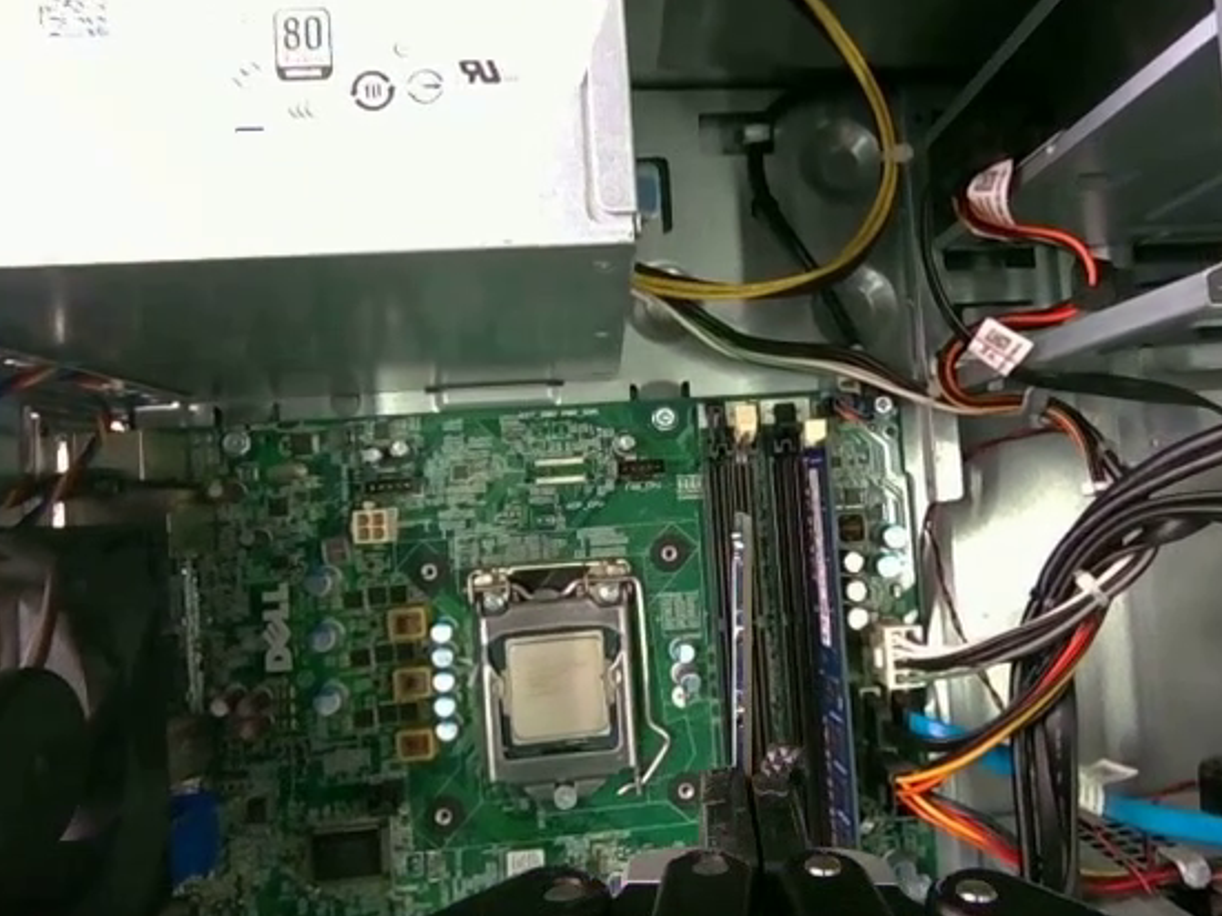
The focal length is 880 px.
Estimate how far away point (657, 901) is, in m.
0.099
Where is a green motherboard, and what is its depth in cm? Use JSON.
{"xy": [411, 582], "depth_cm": 27.2}
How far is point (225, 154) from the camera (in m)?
0.136
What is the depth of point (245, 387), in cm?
25.7
